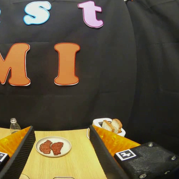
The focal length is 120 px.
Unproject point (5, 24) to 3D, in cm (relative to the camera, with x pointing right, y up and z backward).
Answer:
(-50.6, 46.4, -45.5)

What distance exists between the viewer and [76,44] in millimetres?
651

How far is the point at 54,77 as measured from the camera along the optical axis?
657 mm

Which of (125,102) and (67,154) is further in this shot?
(125,102)

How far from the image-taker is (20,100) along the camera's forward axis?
2.044 feet

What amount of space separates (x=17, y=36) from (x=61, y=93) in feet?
1.635

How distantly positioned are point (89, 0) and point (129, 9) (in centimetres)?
40.4

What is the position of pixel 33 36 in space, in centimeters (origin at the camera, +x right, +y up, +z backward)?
(-32.6, 36.3, -55.0)

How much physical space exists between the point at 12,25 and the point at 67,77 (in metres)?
0.535

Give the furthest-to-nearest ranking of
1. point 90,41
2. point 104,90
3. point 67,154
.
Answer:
point 104,90, point 90,41, point 67,154

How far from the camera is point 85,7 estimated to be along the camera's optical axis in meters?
0.615

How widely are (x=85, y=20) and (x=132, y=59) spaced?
474mm

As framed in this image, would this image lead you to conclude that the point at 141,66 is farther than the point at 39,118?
Yes

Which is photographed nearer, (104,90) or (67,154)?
(67,154)

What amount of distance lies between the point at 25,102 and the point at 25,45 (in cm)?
41.5

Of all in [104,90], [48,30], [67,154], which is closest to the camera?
[67,154]

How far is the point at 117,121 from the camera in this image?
50.2cm

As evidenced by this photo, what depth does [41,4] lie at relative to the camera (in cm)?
50.0

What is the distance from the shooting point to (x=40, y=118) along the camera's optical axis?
693 millimetres

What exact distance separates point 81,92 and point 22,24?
0.630 meters

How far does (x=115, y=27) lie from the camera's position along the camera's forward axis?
0.727 meters

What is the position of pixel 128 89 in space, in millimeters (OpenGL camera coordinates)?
(303, -6, -845)

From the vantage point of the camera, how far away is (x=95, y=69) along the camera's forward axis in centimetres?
73.0
